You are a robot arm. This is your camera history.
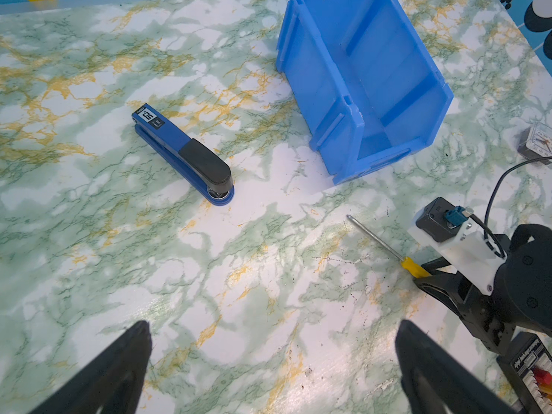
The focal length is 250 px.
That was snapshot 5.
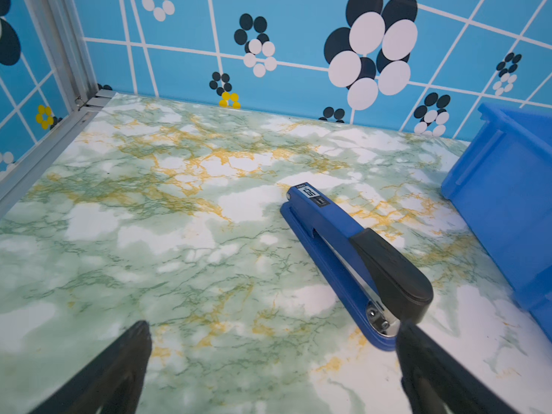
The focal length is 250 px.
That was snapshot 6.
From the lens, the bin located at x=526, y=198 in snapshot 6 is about 10 inches away.
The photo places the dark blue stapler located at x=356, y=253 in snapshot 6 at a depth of 8 inches.
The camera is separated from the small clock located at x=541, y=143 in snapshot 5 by 18 inches.
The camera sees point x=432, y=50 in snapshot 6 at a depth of 16 inches.
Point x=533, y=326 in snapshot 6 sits 9 inches from the camera.
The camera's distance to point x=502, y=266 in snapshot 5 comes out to 9 inches.
